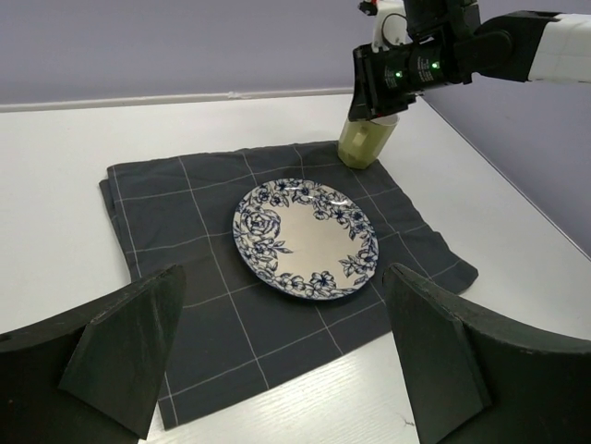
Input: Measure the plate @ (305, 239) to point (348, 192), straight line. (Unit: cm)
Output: 13.9 cm
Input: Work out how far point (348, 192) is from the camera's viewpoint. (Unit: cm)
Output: 61.7 cm
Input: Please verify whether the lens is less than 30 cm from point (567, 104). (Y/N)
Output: N
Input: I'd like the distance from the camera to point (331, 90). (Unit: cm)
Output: 84.0 cm
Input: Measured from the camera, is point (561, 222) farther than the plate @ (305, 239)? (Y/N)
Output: Y
